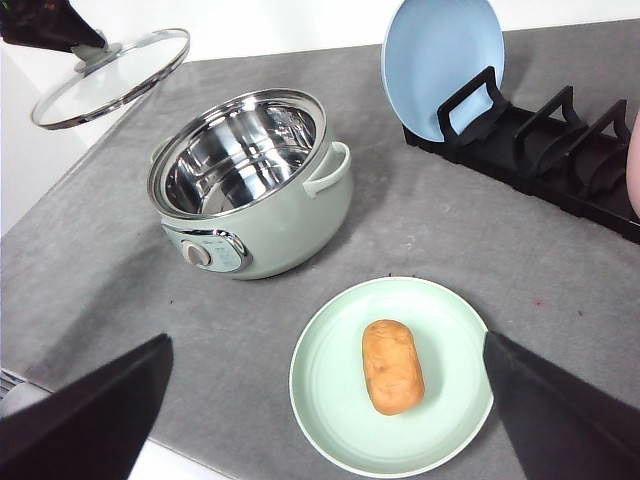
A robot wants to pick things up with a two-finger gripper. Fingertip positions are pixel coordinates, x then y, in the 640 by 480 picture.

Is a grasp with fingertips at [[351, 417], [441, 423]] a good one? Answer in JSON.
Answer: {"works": false, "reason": "slips"}

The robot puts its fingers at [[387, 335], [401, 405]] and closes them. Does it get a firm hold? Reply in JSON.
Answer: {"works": false, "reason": "too_narrow"}

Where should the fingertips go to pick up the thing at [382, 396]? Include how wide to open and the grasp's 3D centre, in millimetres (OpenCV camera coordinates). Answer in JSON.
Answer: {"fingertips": [[358, 375], [431, 361]], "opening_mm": 72, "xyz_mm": [63, 124, 432]}

